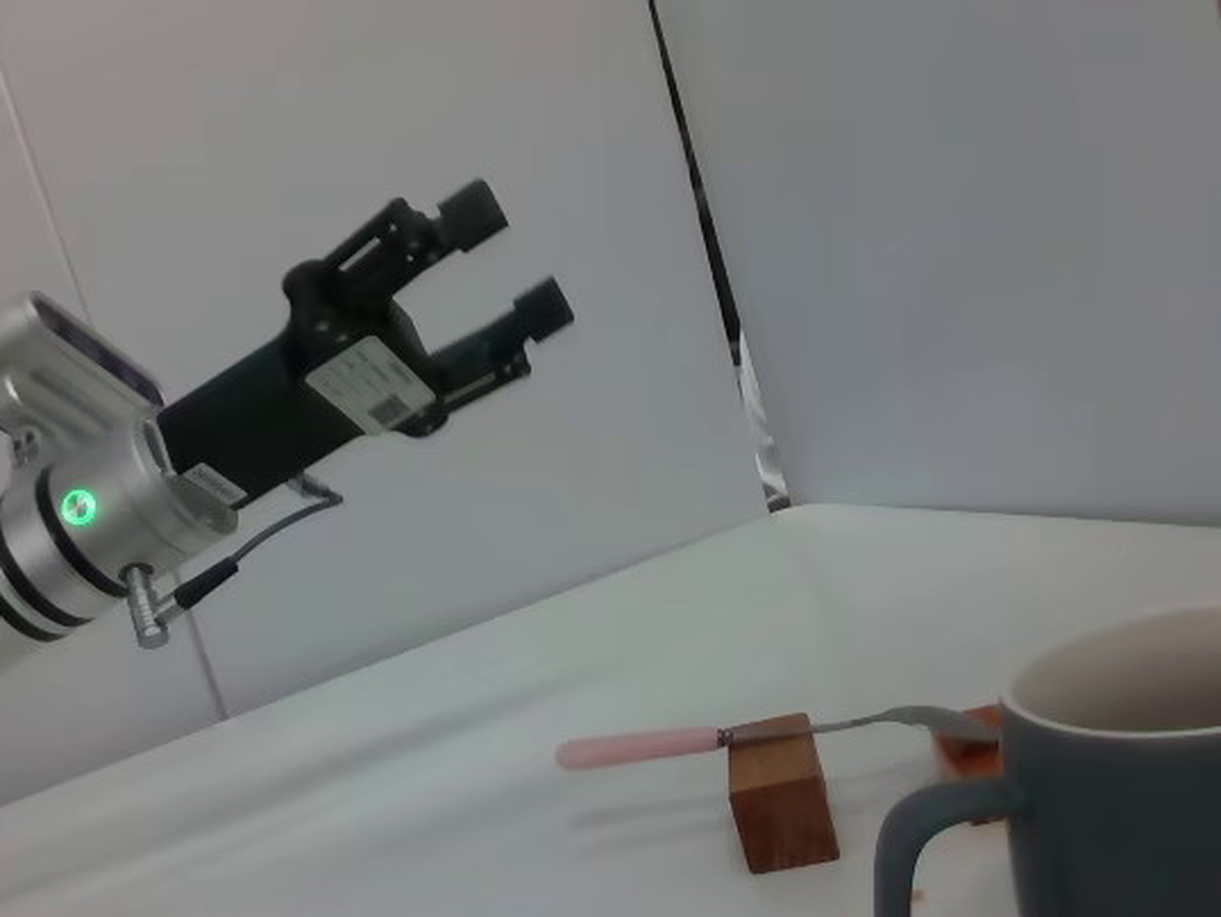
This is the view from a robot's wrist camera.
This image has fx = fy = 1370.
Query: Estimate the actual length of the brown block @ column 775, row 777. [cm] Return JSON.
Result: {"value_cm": 4.3}
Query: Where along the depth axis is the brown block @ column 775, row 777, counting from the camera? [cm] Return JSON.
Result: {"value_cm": 44.7}
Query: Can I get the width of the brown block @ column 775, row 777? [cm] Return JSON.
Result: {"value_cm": 3.0}
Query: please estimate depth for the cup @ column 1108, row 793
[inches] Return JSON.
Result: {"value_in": 10.9}
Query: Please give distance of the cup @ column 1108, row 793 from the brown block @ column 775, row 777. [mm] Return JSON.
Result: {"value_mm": 176}
